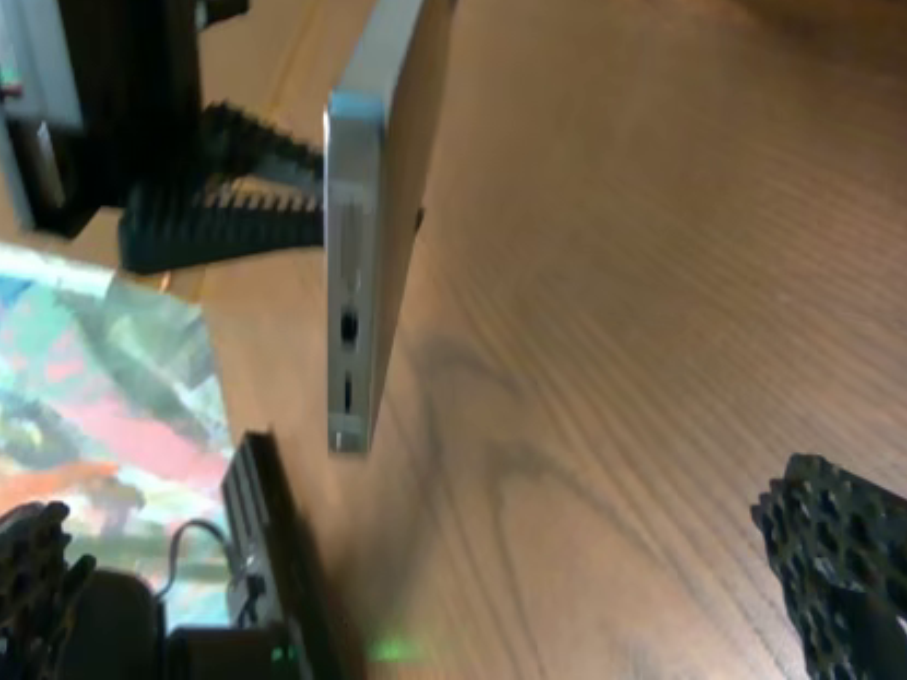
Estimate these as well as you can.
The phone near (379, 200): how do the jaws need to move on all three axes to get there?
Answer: Left by 2 millimeters, up by 39 millimeters, forward by 27 millimeters
